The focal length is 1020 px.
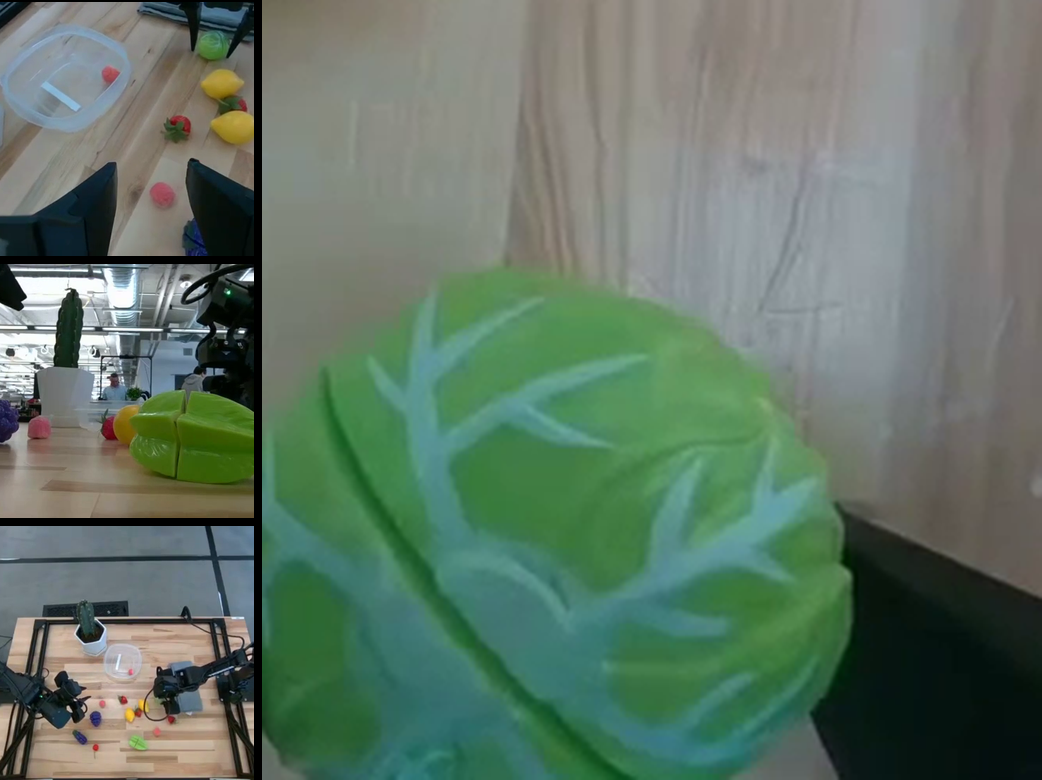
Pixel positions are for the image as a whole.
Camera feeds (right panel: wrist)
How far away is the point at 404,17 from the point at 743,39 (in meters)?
0.038

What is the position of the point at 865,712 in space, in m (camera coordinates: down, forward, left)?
(0.028, 0.095, -0.018)

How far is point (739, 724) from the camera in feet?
0.265

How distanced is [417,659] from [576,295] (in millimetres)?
32

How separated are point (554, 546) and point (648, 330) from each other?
2.0 centimetres

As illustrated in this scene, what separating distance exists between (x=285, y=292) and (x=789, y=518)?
6.1 cm

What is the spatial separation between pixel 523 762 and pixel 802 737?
0.049 m

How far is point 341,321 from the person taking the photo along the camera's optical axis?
0.109 meters

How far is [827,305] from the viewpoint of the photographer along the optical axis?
119 millimetres

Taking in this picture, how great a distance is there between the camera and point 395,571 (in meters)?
0.076

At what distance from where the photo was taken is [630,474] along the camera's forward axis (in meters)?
0.077

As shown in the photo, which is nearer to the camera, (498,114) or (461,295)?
(461,295)

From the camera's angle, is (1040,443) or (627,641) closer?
(627,641)

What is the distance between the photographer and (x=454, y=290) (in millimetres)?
87

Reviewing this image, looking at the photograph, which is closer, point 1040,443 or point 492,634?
point 492,634

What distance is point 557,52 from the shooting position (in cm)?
11.4

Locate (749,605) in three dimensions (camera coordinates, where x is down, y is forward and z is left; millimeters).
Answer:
(16, 79, -7)

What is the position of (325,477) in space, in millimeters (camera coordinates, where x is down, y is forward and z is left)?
(7, 78, 26)

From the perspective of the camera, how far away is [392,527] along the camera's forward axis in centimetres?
7.7

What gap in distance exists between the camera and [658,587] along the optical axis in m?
0.076
